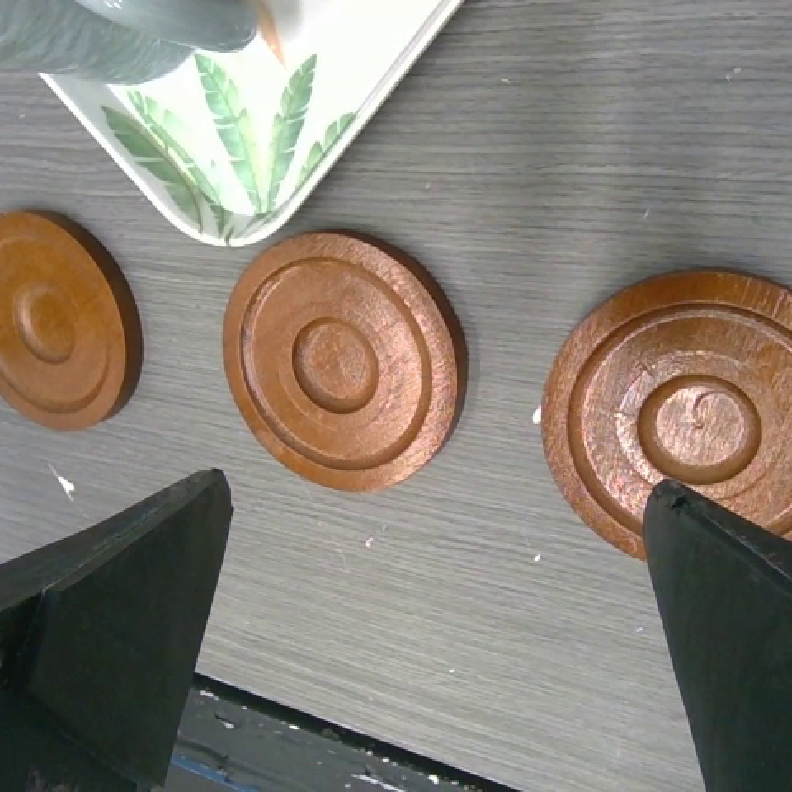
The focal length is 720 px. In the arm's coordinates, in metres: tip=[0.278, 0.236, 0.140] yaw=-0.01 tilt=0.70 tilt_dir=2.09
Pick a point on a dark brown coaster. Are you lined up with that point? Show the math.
Dark brown coaster: at (710, 395)
Spot straight below the gripper: (567, 369)
Gap right in the image: about 0.049 m
Gap up in the image: about -0.006 m
Image right, in the arm's axes = (cos(yaw), sin(yaw)) = (cos(-0.01), sin(-0.01)) = (1.000, -0.010)
Image up, in the arm's axes = (-sin(yaw), cos(yaw)) = (0.010, 1.000)
Move = gap right * image right + gap up * image up = 0.049 * (1.000, -0.010) + (-0.006) * (0.010, 1.000) = (0.049, -0.006) m
New position = tip + move = (0.278, 0.236) + (0.049, -0.006) = (0.327, 0.230) m
Length of the move = sqrt(0.049^2 + (-0.006)^2) = 0.049 m
Lined up (within 0.02 m)? 0.049 >= 0.02, so no
